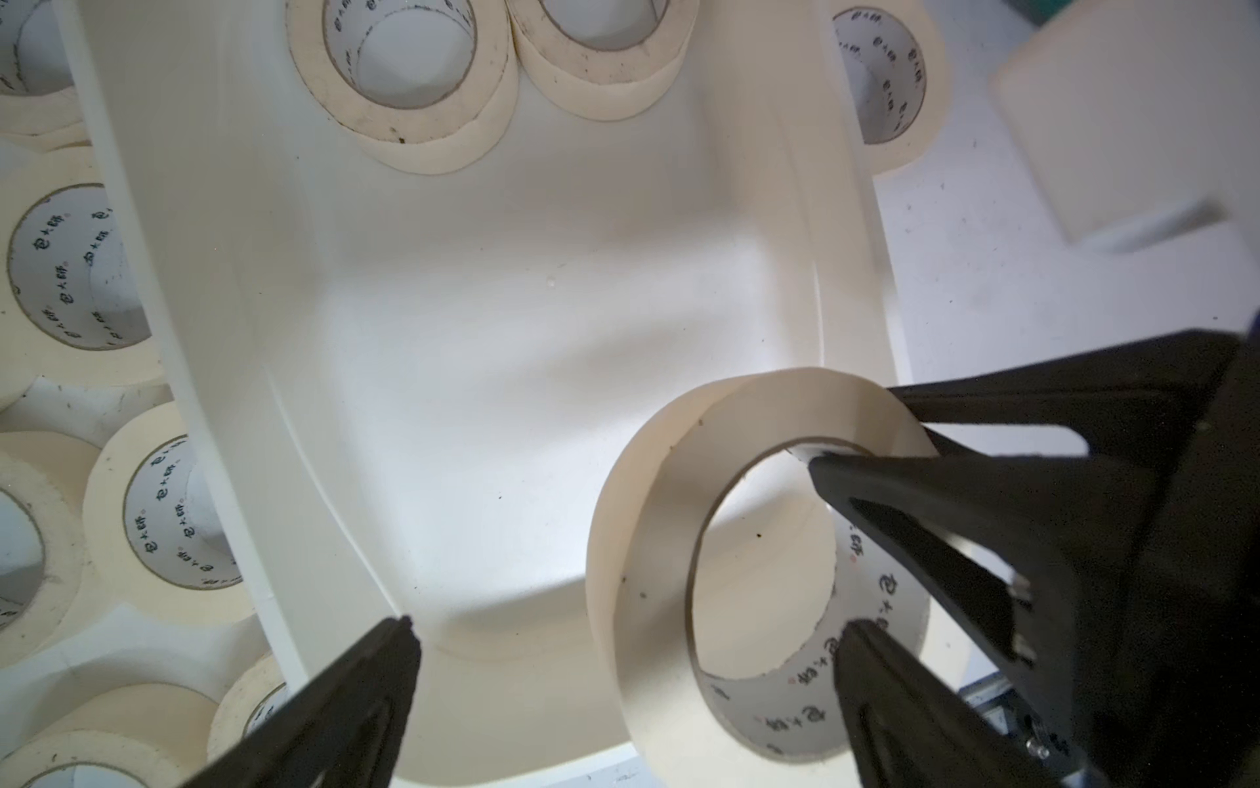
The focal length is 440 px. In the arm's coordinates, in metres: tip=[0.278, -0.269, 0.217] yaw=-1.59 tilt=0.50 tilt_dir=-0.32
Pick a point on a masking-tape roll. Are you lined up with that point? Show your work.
Masking-tape roll: at (159, 548)
Going straight down, the gripper lands at: (620, 613)
Gap right in the image ≈ -0.234 m
Gap up in the image ≈ -0.027 m (measured parallel to the ground, though from here the point appears above the landing spot)
Image right, in the arm's axes = (cos(yaw), sin(yaw)) = (cos(-1.59), sin(-1.59)) = (-0.019, -1.000)
Image up, in the arm's axes = (-sin(yaw), cos(yaw)) = (1.000, -0.019)
Move = gap right × image right + gap up × image up = -0.234 × (-0.019, -1.000) + (-0.027) × (1.000, -0.019) = (-0.023, 0.235) m
New position = tip + move = (0.278, -0.269) + (-0.023, 0.235) = (0.255, -0.034) m
Distance to move = √((-0.023)² + 0.235²) = 0.236 m
Lined up (within 0.02 m)? 0.236 ≥ 0.02, so no
